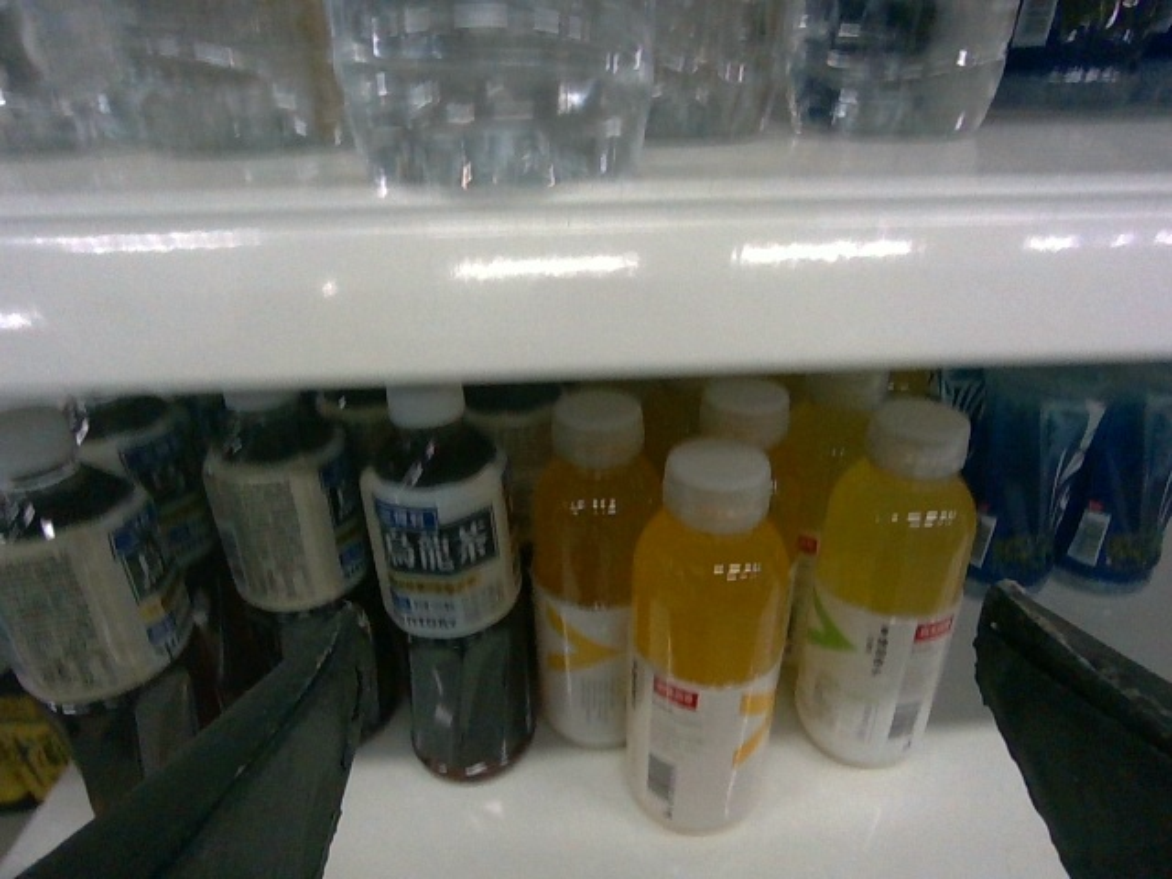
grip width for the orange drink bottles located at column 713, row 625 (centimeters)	6.4
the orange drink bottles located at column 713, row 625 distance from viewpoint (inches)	11.2
